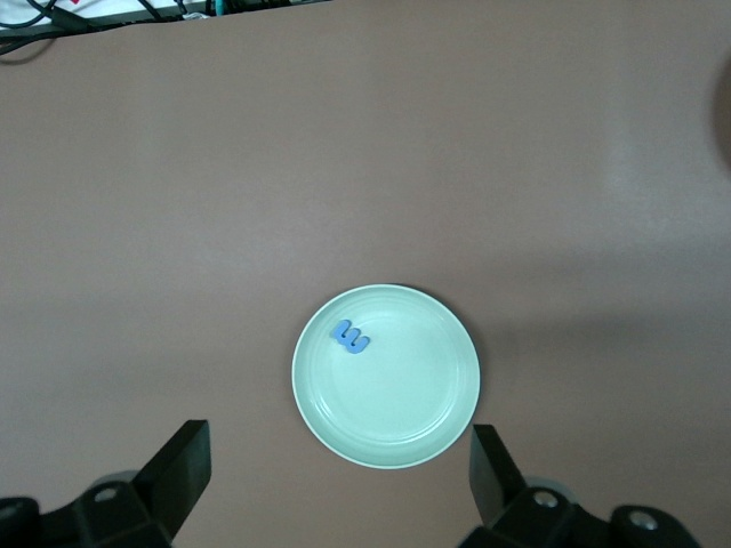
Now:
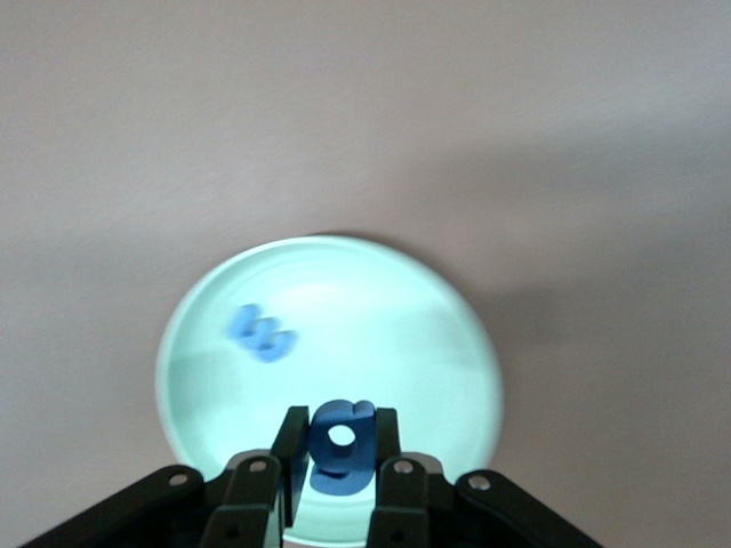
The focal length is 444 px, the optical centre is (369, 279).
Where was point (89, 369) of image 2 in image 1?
[244, 349]
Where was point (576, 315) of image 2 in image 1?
[527, 342]
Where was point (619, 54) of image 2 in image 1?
[552, 210]
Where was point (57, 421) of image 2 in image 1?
[217, 380]
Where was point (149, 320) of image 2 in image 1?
[286, 323]
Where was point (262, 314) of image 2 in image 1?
[352, 326]
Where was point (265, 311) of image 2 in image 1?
[354, 324]
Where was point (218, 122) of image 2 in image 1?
[345, 221]
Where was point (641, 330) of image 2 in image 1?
[563, 354]
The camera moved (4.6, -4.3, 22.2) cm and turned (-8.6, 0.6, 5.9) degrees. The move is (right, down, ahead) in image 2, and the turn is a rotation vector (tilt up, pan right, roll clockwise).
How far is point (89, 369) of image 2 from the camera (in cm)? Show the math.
Match in image 1: (244, 349)
Lens distortion: small
Without the rotation = (244, 349) rotated by (8.6, -0.6, -5.9) degrees = (245, 295)
Disparity in x = 245 - 89 = 156 px
Pixels from centre = 245 - 369 = -124 px
Depth = (focal length * move right - pixels from centre * move ahead) / disparity = (444 * 4.6 - (-124) * 22.2) / 156 = (2042.4 - (-2752.8)) / 156 = 4795.2 / 156 = 30.7 cm
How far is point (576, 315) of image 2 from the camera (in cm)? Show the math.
Match in image 1: (527, 342)
Lens distortion: small
Without the rotation = (527, 342) rotated by (8.6, -0.6, -5.9) degrees = (523, 259)
Disparity in y = 259 - 315 = -56 px
Pixels from centre = 259 - 279 = -20 px
Depth = (focal length * move down - pixels from centre * move ahead) / disparity = (444 * (-4.3) - (-20) * 22.2) / (-56) = (-1909.2 - (-444)) / (-56) = -1465.2 / (-56) = 26.2 cm
